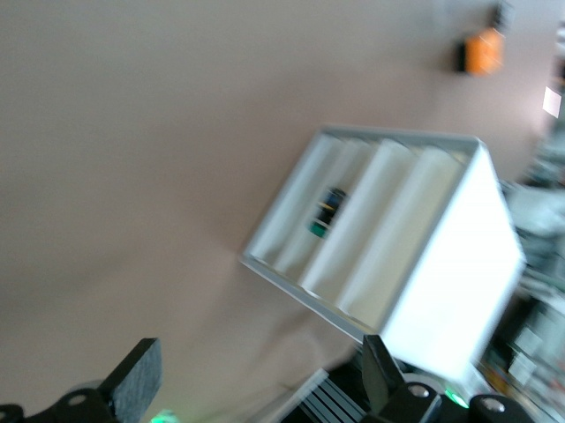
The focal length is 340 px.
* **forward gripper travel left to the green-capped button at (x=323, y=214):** 0.38 m
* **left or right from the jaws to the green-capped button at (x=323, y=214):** right
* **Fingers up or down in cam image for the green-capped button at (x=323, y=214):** up
